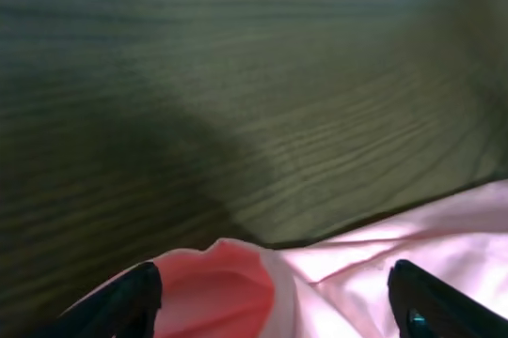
is the gripper right of the pink fabric at pixel [246, 291]
True or false?
Answer: True
How far forward, along the gripper's axis, is the pink fabric at pixel [246, 291] from the tips of the jaws? Measure in cm. Leave out the unit.
Answer: 3.6
